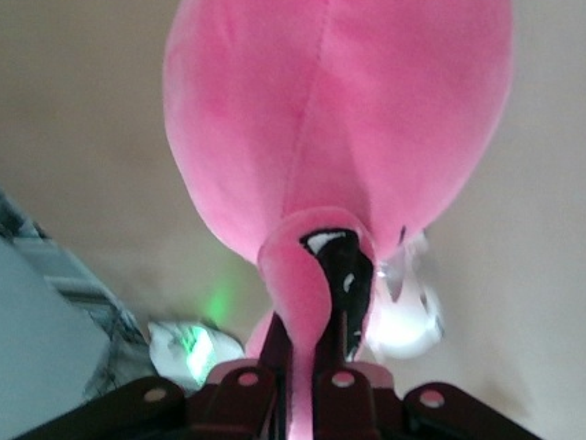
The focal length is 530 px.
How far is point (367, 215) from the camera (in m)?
0.18
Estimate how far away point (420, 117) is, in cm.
19.8
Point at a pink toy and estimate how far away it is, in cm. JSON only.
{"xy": [339, 62], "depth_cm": 19.0}
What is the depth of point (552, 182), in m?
0.63
